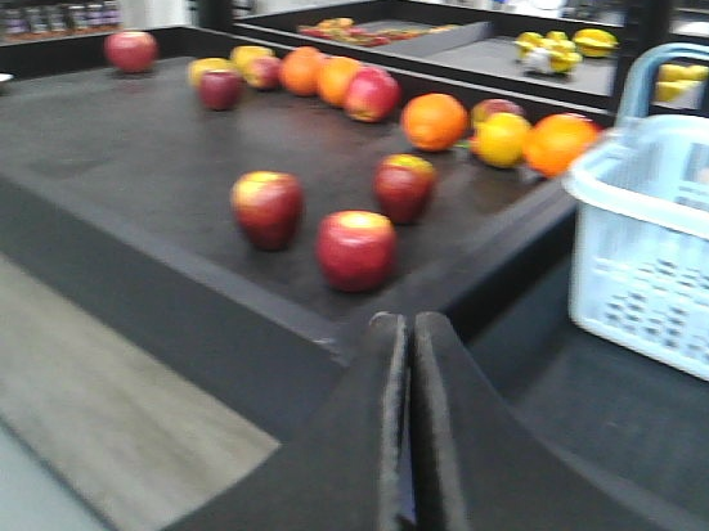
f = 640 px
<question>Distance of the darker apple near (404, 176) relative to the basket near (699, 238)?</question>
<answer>34.1 centimetres</answer>
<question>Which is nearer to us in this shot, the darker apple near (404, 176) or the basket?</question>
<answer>the basket</answer>
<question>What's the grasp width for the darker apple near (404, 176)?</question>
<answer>6.9 centimetres</answer>
